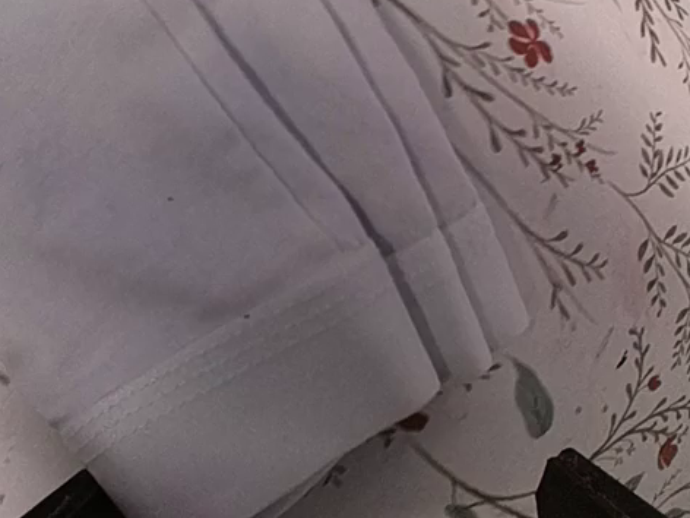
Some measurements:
measured distance the surface at (665, 57) to the surface at (348, 47) - 111 mm.
measured distance the surface at (619, 378) to the surface at (180, 368) - 121 mm.
measured distance the surface at (401, 288) to the surface at (160, 0) - 80 mm.
viewer distance to the surface at (401, 288) - 106 mm.
sensor-to-surface at (624, 498) distance - 71 mm.
foreground pick, the surface at (348, 47) vs the surface at (619, 378) - The surface at (348, 47).
lens-to-surface at (160, 0) distance - 89 mm.
